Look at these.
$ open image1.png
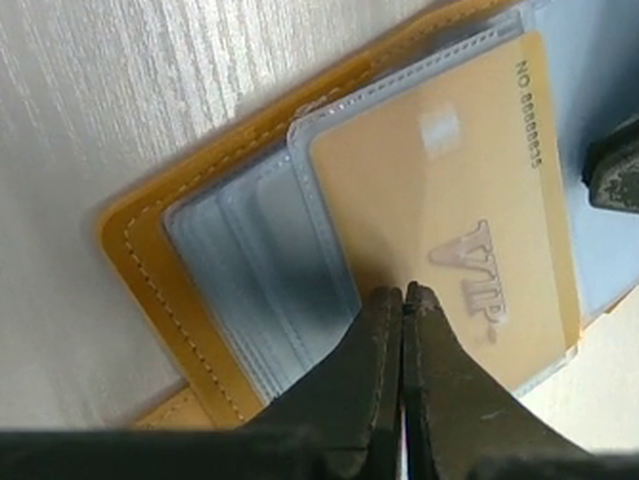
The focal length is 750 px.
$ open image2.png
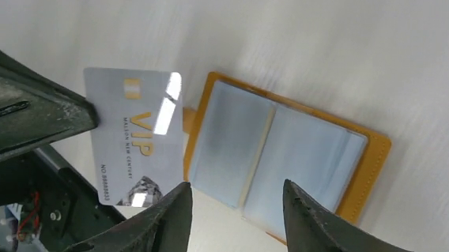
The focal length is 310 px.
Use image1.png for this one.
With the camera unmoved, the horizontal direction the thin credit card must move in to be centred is left.
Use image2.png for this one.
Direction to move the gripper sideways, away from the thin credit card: right.
